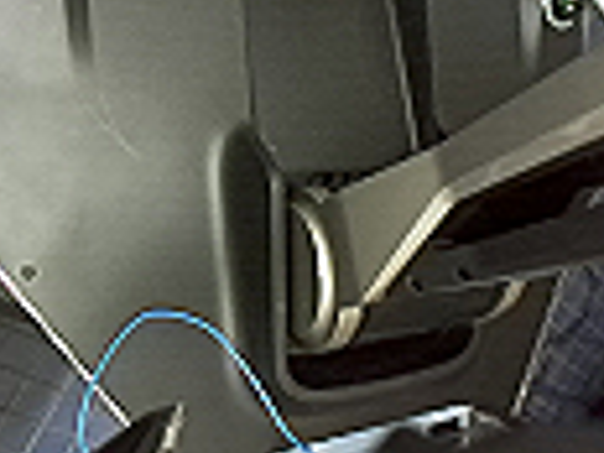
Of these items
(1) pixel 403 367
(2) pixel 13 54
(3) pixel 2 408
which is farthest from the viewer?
(3) pixel 2 408

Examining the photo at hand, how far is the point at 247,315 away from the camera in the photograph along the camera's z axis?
14.20 inches

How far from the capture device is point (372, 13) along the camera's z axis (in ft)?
1.593

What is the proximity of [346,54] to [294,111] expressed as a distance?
3.30 inches

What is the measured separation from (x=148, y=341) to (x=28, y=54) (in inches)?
8.74

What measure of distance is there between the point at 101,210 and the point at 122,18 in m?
0.146

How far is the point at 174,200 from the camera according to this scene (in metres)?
0.352

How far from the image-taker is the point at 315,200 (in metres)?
0.342

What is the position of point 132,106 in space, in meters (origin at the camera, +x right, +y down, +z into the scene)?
(-0.127, -0.090, 0.342)

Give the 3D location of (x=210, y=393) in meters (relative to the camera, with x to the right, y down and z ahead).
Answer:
(-0.072, 0.132, 0.359)

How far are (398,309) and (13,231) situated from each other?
0.918 feet

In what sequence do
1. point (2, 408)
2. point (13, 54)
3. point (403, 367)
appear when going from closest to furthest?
point (13, 54), point (403, 367), point (2, 408)

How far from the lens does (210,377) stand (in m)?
0.358

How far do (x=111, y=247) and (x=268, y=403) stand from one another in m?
0.178

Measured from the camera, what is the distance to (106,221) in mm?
329

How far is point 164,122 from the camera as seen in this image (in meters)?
0.352

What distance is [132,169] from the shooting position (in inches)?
13.34

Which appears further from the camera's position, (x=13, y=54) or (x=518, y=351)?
(x=518, y=351)

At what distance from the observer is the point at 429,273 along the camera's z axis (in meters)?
0.298

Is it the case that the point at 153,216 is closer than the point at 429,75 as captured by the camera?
Yes

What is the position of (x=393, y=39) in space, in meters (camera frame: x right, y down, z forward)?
(0.090, -0.188, 0.493)

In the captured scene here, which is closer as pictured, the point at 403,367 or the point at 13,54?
the point at 13,54

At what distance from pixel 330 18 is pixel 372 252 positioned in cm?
27.1
